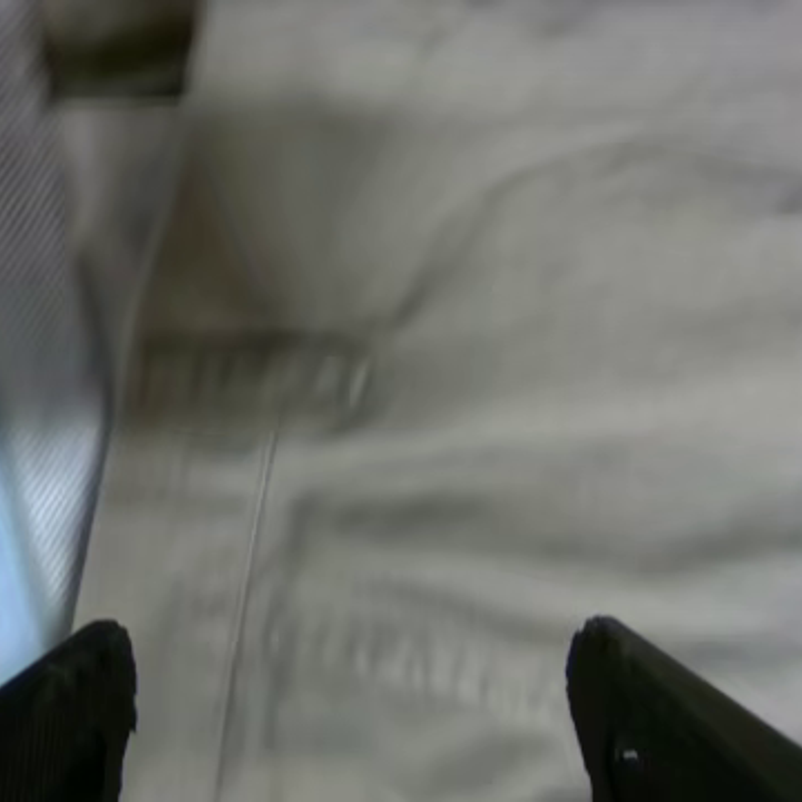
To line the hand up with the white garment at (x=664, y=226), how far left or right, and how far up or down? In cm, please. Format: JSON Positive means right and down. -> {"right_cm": 7.8, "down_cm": -3.3}
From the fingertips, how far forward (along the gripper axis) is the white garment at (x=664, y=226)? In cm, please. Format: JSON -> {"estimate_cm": 10.9}
